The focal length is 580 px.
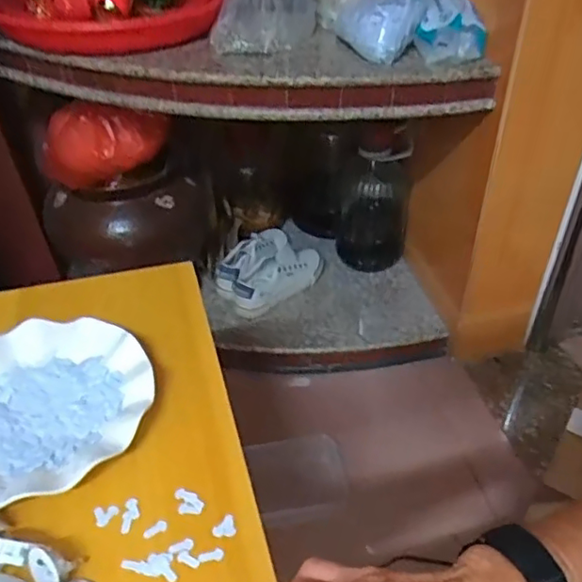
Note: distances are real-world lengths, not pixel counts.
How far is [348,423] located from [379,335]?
197 mm

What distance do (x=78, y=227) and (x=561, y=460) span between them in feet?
3.109

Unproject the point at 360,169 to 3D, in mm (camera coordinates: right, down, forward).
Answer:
(158, -269, 1332)

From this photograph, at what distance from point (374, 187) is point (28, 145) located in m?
0.767

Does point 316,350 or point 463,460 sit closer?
point 463,460

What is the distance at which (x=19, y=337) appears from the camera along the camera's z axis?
552 mm

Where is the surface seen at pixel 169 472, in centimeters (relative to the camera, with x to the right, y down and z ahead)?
(-9.4, 14.1, 45.5)

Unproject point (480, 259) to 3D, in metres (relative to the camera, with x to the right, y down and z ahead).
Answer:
(0.380, -0.063, 1.146)

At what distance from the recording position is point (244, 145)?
1.374m

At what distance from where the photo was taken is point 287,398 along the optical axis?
120.6 centimetres

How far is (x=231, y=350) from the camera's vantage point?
120.6 centimetres

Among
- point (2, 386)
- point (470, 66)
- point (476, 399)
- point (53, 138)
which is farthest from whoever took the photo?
point (476, 399)

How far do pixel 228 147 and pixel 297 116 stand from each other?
0.504 metres

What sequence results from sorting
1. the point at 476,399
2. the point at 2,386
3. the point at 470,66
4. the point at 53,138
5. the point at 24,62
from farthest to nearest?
the point at 476,399
the point at 53,138
the point at 24,62
the point at 470,66
the point at 2,386

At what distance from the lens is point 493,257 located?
1.139m

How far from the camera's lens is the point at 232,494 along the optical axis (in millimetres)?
435

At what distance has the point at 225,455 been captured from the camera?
1.529 feet

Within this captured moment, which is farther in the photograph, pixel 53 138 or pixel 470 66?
pixel 53 138

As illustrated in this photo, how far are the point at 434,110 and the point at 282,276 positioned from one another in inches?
20.61

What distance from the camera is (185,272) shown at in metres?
0.653

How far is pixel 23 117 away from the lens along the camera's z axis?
4.484 feet

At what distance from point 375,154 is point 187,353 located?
862 millimetres
